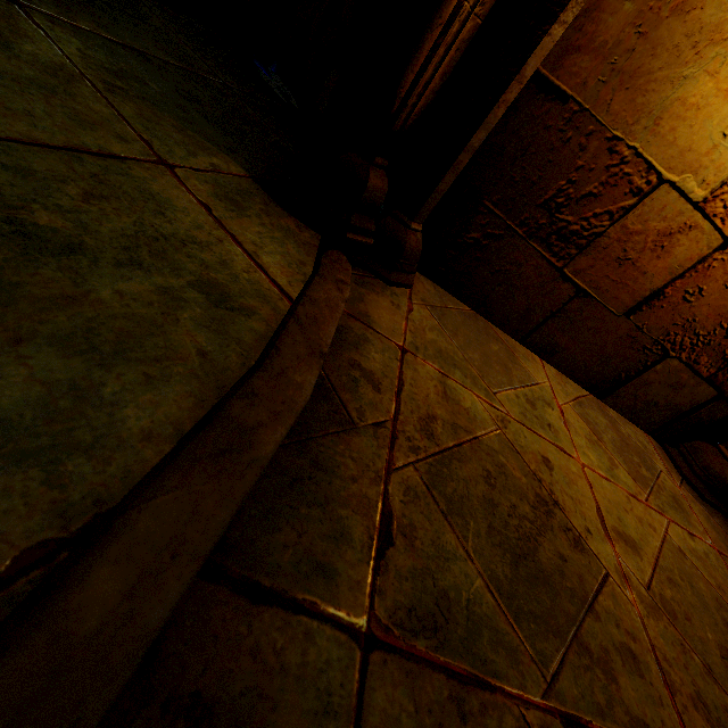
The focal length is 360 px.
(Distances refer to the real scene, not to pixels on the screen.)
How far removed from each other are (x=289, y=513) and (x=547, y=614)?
0.86m

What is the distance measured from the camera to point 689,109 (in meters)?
1.72

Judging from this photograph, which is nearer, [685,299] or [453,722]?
[453,722]

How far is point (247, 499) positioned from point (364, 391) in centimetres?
58

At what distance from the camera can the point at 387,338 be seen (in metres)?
1.62

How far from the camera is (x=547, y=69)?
5.69 ft

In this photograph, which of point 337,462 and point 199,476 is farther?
point 337,462

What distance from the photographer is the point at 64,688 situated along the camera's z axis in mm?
449

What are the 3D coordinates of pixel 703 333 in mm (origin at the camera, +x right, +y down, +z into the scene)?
(2183, -194, 2340)

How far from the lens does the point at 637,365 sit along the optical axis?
2.55 meters

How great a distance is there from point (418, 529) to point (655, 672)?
978 mm

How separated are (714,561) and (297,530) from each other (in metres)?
2.51

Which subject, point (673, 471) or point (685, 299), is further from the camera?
point (673, 471)

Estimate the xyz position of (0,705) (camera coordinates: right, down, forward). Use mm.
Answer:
(-416, 391, 416)

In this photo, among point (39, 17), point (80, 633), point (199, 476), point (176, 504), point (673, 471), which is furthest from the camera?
point (673, 471)

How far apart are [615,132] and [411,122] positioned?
3.42 ft

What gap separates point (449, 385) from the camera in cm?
166

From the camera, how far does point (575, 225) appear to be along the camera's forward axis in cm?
209

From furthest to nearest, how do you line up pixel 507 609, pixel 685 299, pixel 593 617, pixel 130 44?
1. pixel 685 299
2. pixel 130 44
3. pixel 593 617
4. pixel 507 609

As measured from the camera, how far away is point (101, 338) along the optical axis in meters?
0.81

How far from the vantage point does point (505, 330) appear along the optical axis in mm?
2549

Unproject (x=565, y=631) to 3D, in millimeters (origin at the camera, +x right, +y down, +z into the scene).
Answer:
(605, 803, 1091)

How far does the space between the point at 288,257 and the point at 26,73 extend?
43.3 inches
